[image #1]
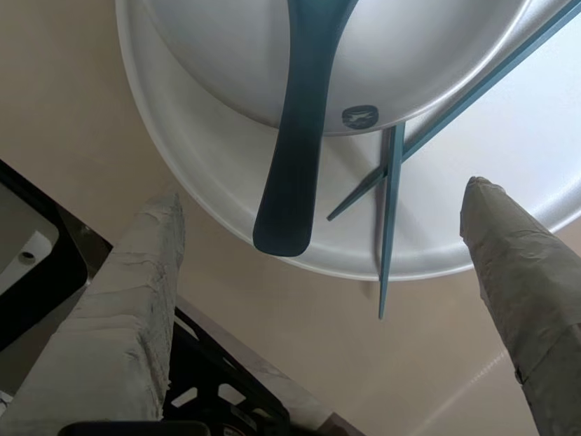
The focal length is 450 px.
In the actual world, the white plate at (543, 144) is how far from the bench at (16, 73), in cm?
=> 24.5cm
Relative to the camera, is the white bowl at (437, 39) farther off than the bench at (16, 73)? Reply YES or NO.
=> NO
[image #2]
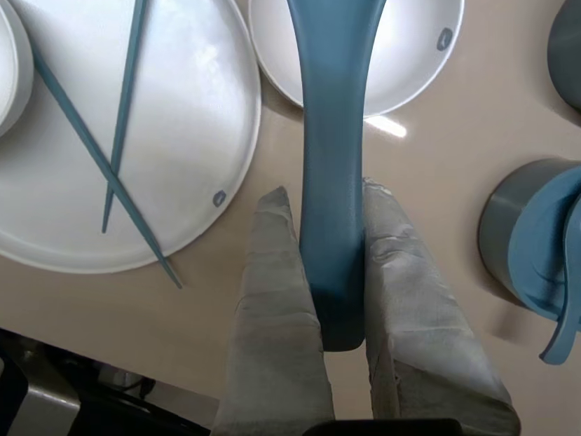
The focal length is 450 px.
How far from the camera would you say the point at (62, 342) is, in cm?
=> 35.6cm
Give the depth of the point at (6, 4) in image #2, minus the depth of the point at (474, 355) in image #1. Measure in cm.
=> -6.4cm
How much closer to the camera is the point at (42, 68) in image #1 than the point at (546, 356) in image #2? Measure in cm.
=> 12.4cm
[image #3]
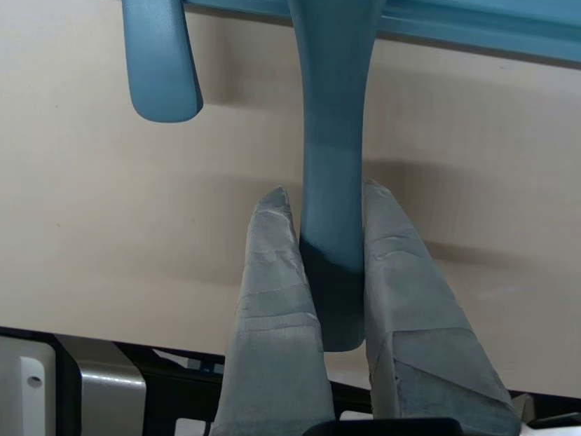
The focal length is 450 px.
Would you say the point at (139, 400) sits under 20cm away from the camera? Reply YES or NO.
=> NO
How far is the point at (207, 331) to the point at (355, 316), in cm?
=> 14.5cm
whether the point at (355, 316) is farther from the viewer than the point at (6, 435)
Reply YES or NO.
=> NO
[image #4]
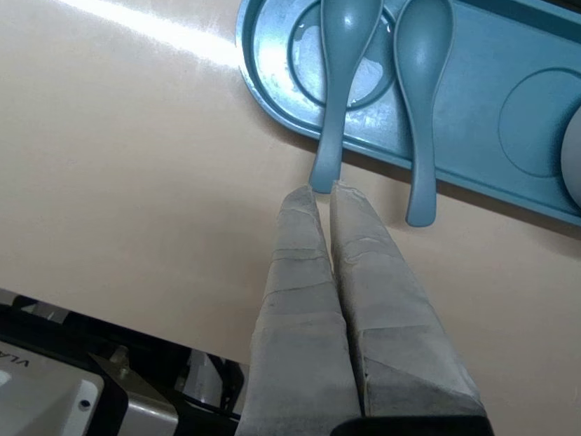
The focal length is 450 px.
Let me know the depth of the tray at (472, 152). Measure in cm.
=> 31.1cm
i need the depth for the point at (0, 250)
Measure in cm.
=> 34.4cm
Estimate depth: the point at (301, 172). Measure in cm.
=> 33.6cm
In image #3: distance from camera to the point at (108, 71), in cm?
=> 18.0cm
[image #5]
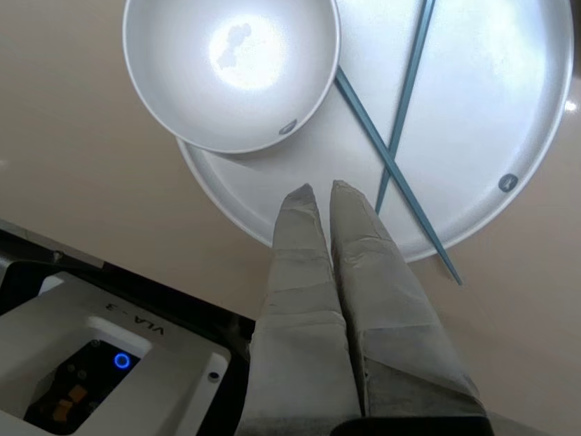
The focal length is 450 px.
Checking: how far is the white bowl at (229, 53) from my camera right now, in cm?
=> 27.6cm
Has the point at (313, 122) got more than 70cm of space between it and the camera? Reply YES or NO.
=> NO
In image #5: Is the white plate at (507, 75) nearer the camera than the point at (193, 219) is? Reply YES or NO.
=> YES
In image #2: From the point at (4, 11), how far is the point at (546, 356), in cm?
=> 40.4cm
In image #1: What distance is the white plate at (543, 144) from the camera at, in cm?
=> 21.4cm
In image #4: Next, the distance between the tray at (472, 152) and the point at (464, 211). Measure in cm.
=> 5.6cm
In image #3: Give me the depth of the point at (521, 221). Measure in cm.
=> 21.5cm
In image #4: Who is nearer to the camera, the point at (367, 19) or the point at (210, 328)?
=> the point at (367, 19)
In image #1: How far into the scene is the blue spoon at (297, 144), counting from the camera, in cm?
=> 13.7cm
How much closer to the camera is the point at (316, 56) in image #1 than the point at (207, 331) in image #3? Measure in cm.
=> 10.4cm
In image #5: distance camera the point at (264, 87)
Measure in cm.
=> 27.9cm
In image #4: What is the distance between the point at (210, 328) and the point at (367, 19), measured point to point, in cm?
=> 24.7cm
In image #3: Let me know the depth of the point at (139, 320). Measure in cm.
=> 24.5cm
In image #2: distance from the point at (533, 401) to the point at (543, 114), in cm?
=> 26.1cm
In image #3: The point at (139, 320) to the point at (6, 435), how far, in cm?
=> 20.0cm
